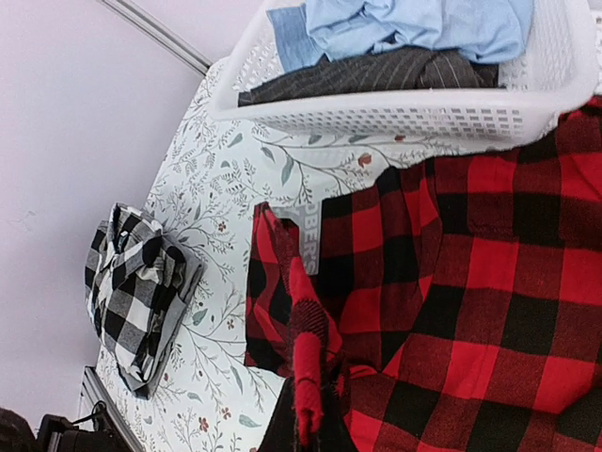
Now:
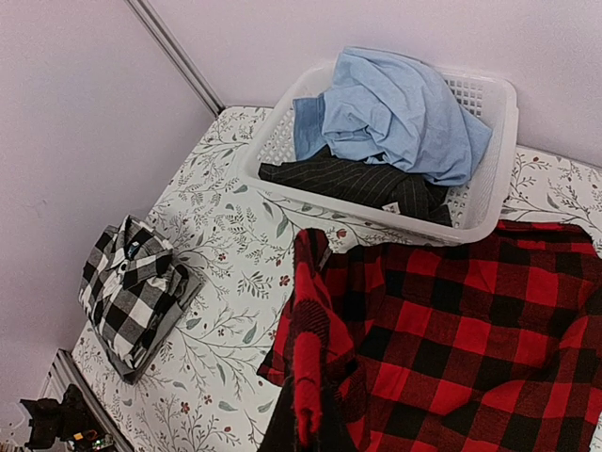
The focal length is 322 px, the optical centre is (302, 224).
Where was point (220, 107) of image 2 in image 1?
[207, 65]
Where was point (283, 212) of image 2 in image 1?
[286, 152]
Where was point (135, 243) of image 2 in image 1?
[124, 233]
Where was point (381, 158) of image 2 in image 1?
[393, 40]
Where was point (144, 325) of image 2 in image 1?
[144, 328]
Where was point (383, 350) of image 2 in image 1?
[453, 322]
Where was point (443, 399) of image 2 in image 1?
[553, 388]
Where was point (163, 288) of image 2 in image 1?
[156, 279]
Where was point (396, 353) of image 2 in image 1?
[474, 324]
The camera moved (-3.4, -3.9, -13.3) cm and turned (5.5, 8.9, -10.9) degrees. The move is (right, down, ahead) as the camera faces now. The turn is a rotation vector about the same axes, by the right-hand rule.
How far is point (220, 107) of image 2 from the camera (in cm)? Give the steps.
Same point in image 1: (207, 65)
Lens distortion: too large to triangulate
Depth by eye ~ 78.5 cm
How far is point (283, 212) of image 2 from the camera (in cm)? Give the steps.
Same point in image 1: (286, 152)
Lens distortion: small
Without the rotation = (286, 152) rotated by (-5.5, -8.9, 10.9) degrees = (247, 176)
Disparity in x = 247 - 283 = -36 px
Pixels from centre = 247 - 302 = -55 px
Depth = (focal length * move right - pixels from centre * move ahead) / disparity = (322 * (-3.4) - (-55) * (-13.3)) / (-36) = (-1094.8 - 731.5) / (-36) = -1826.3 / (-36) = 50.7 cm
